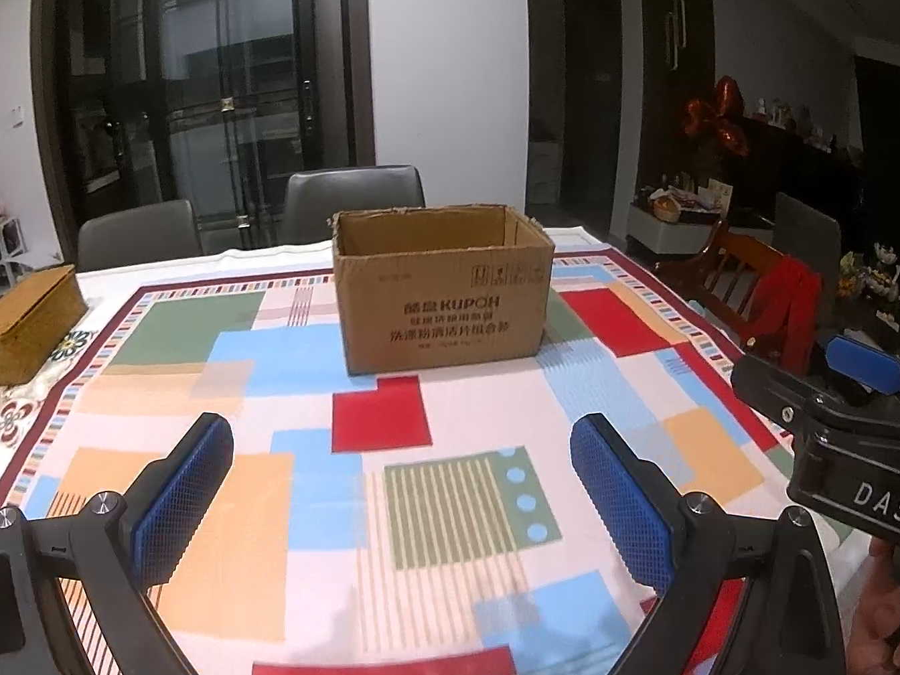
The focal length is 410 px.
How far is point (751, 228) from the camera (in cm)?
207.3
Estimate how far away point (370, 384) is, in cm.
45.3
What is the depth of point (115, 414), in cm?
39.7
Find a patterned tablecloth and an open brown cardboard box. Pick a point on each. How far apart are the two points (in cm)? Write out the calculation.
Patterned tablecloth: pixel (286, 487), depth ≈ 32.8 cm
Open brown cardboard box: pixel (444, 290), depth ≈ 42.0 cm
Difference across the image ≈ 22.8 cm
Depth difference = 42.0 - 32.8 = 9.2 cm
Total distance = sqrt(difference across the image^2 + depth difference^2) = sqrt(22.8^2 + 9.2^2) = 24.6 cm
